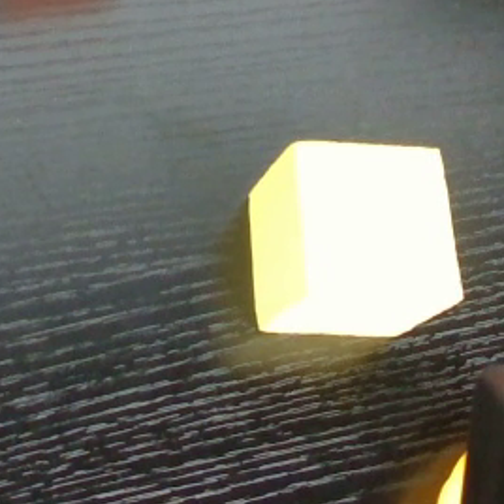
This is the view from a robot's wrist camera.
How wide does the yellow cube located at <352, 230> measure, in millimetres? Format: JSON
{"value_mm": 49}

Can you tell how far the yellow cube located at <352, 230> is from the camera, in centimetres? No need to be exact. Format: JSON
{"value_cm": 26}

